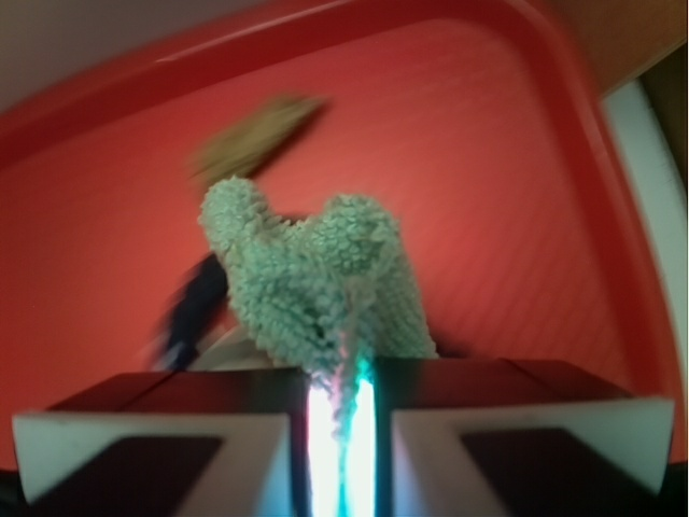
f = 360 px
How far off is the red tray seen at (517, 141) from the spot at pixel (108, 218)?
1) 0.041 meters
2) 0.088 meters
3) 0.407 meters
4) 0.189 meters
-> 4) 0.189 meters
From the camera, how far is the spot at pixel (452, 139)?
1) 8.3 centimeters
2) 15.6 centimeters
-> 2) 15.6 centimeters
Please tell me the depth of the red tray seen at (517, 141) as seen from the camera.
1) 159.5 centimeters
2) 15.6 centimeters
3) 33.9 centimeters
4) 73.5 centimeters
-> 2) 15.6 centimeters
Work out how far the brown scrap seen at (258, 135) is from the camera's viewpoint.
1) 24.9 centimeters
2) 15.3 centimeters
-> 2) 15.3 centimeters
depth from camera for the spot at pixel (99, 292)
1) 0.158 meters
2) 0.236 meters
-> 1) 0.158 meters
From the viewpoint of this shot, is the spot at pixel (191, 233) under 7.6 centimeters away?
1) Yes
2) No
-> 2) No
